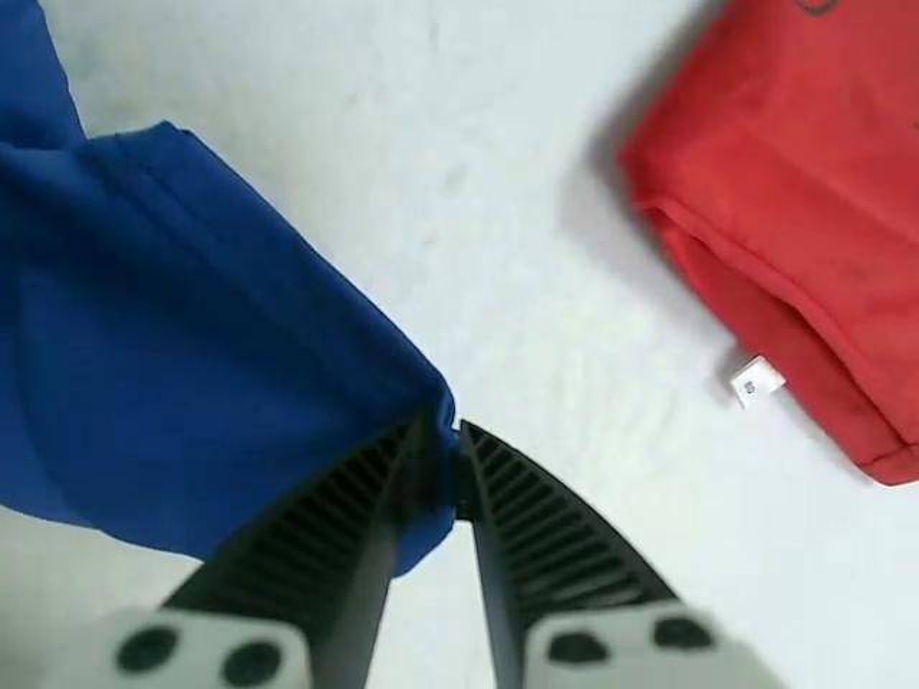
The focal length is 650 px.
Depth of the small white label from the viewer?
22 cm.
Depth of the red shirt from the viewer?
20 cm.
